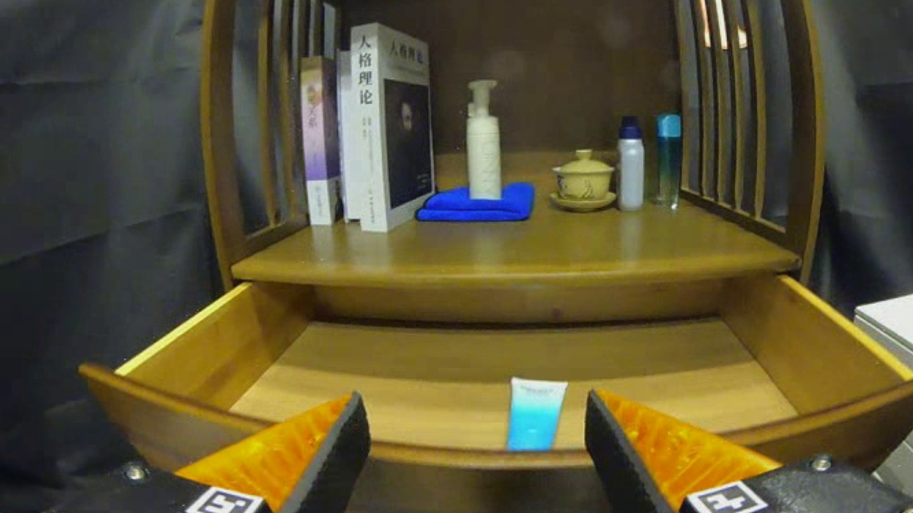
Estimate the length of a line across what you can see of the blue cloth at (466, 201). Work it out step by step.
Actual size ≈ 13.0 cm
Edges: (426, 201), (531, 201)
Size in pixels = 531 - 426 = 105 px
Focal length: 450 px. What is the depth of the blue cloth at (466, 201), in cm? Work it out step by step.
Distance = focal length × actual size / size in pixels = 450 × 13.0 / 105 = 55.7 cm
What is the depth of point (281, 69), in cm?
46.7
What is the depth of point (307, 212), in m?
0.54
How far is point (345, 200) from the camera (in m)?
0.55
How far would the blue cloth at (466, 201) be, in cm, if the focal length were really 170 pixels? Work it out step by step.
Distance = focal length × actual size / size in pixels = 170 × 13.0 / 105 = 21.0 cm
